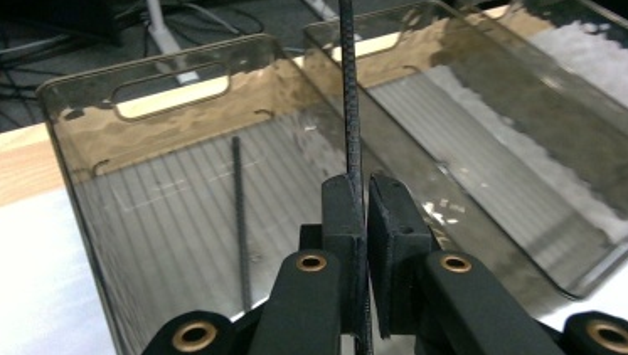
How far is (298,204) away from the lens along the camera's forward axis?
0.28m

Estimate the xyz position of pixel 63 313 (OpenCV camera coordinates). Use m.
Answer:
(-0.146, 0.080, 0.217)

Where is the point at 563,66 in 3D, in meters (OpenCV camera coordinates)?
(0.218, -0.097, 0.311)

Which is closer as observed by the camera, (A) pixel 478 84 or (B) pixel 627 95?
(A) pixel 478 84

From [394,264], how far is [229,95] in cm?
25.5

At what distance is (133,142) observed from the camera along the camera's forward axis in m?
0.28

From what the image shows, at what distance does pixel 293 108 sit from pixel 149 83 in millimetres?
104

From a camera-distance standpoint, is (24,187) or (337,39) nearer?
(24,187)

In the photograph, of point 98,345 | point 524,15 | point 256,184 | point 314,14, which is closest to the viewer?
point 98,345

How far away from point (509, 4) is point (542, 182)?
0.25 m

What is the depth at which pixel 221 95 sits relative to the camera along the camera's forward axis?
11.70 inches

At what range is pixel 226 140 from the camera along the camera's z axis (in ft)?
1.01

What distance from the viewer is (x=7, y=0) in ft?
3.93

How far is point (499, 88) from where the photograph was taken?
335 mm

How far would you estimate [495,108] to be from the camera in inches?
13.52

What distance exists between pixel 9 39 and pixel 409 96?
1.70 meters

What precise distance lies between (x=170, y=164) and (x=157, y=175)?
14 millimetres

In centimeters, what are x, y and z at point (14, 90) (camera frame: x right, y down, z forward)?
(-100.2, -29.3, 125.9)

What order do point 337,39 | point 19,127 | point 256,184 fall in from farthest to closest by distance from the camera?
1. point 19,127
2. point 337,39
3. point 256,184

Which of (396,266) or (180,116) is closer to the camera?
(396,266)

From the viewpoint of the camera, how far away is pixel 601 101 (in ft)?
0.95

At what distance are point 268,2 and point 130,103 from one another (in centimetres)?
169.7

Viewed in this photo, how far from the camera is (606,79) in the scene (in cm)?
40.3
